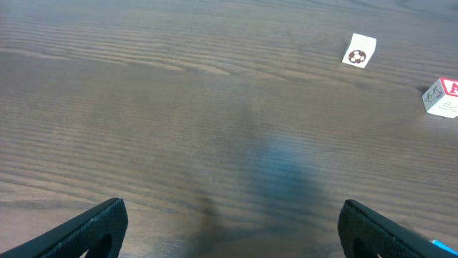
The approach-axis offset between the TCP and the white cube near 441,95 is 0.174 m.
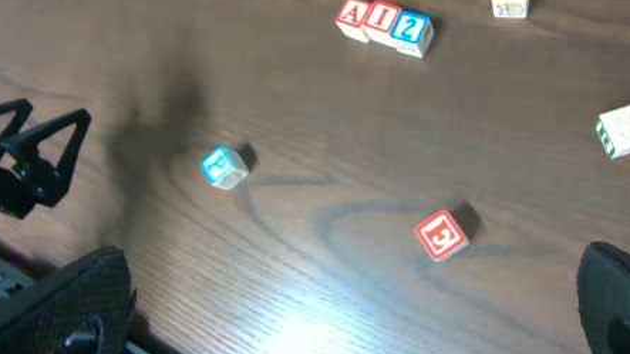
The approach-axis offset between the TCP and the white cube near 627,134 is 0.231 m.
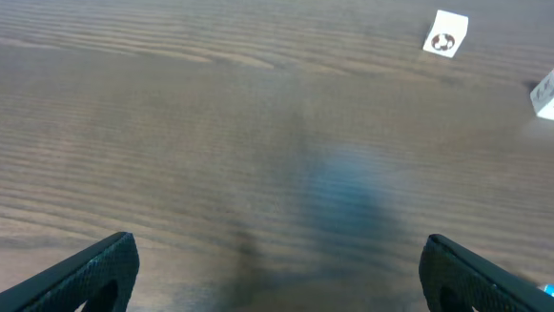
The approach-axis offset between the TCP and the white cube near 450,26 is 0.246 m.
